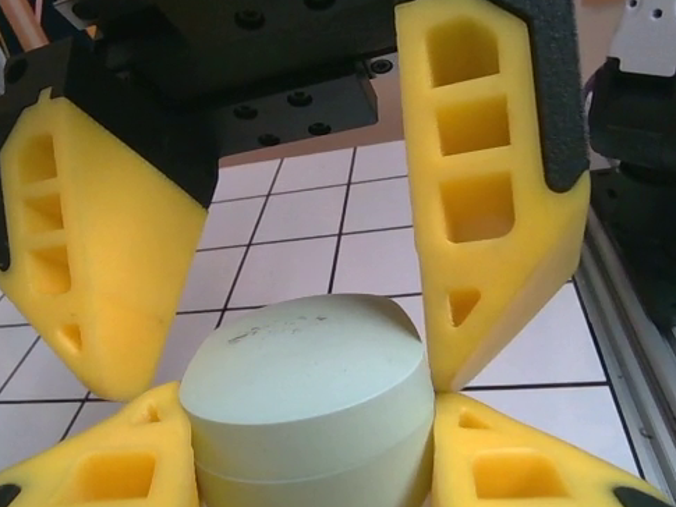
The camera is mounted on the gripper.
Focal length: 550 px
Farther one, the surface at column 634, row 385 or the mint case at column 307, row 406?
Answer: the surface at column 634, row 385
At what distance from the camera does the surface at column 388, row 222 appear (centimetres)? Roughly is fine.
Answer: around 57 cm
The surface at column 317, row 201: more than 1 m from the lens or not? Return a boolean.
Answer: false
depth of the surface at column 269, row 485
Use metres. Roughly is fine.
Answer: around 0.07 m
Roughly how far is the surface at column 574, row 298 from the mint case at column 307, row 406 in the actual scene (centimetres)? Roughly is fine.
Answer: around 40 cm
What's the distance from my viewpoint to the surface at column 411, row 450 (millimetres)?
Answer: around 77 mm
